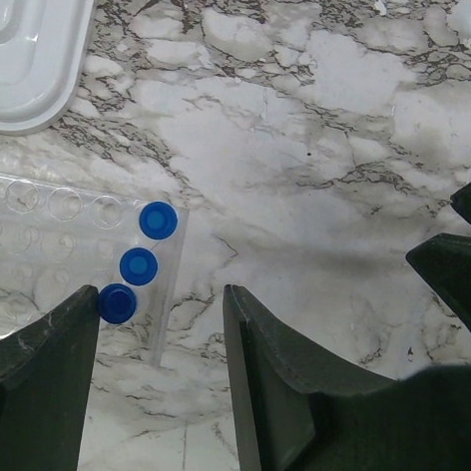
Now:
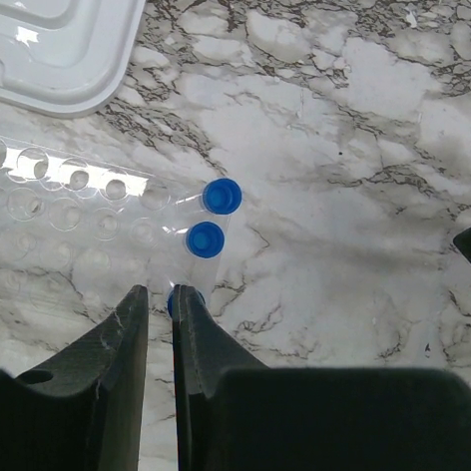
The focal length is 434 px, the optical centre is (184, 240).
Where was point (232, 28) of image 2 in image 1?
[187, 29]
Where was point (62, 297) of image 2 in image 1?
[26, 318]
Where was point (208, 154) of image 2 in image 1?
[168, 163]
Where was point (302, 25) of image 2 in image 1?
[262, 21]
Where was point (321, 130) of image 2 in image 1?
[287, 130]
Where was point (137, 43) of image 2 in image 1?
[88, 52]
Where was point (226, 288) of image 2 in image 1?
[194, 301]
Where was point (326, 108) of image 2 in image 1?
[292, 107]
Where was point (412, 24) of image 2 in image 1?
[381, 11]
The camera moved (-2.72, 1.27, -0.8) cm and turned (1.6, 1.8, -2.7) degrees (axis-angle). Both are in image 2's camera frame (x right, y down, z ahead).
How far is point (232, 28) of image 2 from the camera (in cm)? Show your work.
Same point in image 1: (187, 29)
Lens distortion: small
Corrected for the turn = (187, 29) rotated by (-1.6, -1.8, 2.7) degrees = (183, 44)
Parallax in x = 183 - 232 = -49 px
Pixels from centre = 183 - 184 = -1 px
Depth = (focal length · move right - pixels from centre · move ahead) / parallax = (434 · (-2.72) - (-1) · (-0.8)) / (-49) = (-1180.48 - 0.8) / (-49) = -1181.28 / (-49) = 24.1 cm
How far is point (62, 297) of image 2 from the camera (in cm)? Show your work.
Same point in image 1: (26, 318)
Lens distortion: small
Corrected for the turn = (26, 318) rotated by (-1.6, -1.8, 2.7) degrees = (6, 324)
Parallax in x = 6 - 62 = -56 px
Pixels from centre = 6 - 184 = -178 px
Depth = (focal length · move right - pixels from centre · move ahead) / parallax = (434 · (-2.72) - (-178) · (-0.8)) / (-56) = (-1180.48 - 142.4) / (-56) = -1322.88 / (-56) = 23.6 cm
